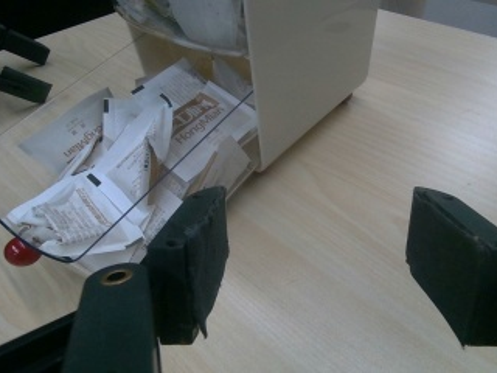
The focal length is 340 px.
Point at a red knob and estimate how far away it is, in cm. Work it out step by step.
Position in the image: (20, 255)
Edges: (7, 246), (32, 263)
Apparent size = √((32 − 7)² + (263 − 246)²) = 30 px
Actual size ≈ 1.5 cm
Distance = focal length × actual size ÷ apparent size = 340 × 1.5 ÷ 30 = 17.0 cm
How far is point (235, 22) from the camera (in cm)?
16.6
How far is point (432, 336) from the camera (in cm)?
18.1
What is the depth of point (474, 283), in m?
0.071
